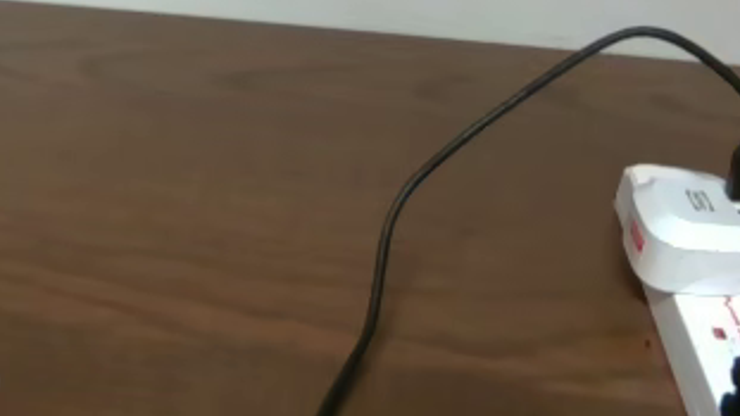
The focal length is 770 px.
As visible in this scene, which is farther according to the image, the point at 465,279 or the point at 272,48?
the point at 272,48

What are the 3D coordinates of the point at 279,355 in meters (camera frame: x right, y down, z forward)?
(-0.038, 0.061, 0.328)

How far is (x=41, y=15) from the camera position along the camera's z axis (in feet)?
1.95

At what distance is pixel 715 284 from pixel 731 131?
212mm

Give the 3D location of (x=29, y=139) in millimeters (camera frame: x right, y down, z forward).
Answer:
(-203, -41, 448)

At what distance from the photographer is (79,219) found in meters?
0.39

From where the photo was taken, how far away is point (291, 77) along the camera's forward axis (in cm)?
53.2

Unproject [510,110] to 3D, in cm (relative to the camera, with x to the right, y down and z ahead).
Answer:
(9.2, -6.5, 51.0)

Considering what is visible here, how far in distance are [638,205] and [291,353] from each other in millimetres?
164

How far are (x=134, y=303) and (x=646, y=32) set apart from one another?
16.57 inches

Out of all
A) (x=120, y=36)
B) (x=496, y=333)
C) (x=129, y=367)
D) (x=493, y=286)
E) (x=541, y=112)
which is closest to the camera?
(x=129, y=367)

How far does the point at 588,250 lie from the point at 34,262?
0.27 m

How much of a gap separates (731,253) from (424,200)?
15.5 cm

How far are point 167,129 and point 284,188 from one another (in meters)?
0.10

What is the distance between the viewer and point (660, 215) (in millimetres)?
334

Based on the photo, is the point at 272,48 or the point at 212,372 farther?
the point at 272,48

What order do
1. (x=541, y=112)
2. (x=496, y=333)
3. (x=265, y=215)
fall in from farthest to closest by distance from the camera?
(x=541, y=112), (x=265, y=215), (x=496, y=333)

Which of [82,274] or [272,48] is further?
[272,48]

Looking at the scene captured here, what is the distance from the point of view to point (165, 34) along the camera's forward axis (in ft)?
1.90

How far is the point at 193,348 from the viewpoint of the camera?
1.072 ft

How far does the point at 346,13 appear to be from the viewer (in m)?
0.60

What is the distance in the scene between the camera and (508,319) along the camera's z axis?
355mm

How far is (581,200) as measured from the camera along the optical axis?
0.43 m
